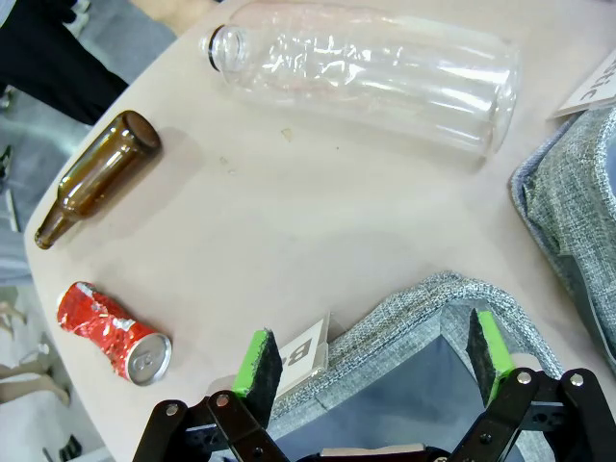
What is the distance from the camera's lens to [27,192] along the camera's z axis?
1512 mm

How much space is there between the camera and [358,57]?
8.57 inches

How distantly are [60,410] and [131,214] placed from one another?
1688mm

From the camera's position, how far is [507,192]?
0.220m

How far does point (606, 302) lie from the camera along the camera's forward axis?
0.138 meters

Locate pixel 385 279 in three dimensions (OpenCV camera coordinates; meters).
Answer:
(0.054, 0.030, 0.239)

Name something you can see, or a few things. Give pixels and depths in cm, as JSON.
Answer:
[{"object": "brown bottle", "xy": [96, 178], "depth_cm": 27.7}, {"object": "desk", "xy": [318, 221], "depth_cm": 25.6}]

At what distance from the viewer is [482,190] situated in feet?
0.737

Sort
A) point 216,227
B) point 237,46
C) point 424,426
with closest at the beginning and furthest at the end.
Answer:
point 424,426
point 237,46
point 216,227

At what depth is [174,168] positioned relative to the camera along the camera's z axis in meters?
0.298

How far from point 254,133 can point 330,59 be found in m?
0.090

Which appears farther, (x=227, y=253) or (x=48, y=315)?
(x=48, y=315)

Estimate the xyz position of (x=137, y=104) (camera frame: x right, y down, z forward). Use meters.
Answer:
(-0.182, -0.140, 0.323)

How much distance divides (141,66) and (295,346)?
1658 millimetres

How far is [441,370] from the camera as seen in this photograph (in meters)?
0.218

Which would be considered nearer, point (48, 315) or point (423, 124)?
point (423, 124)

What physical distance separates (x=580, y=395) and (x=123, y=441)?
398 millimetres

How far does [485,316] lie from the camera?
122 millimetres
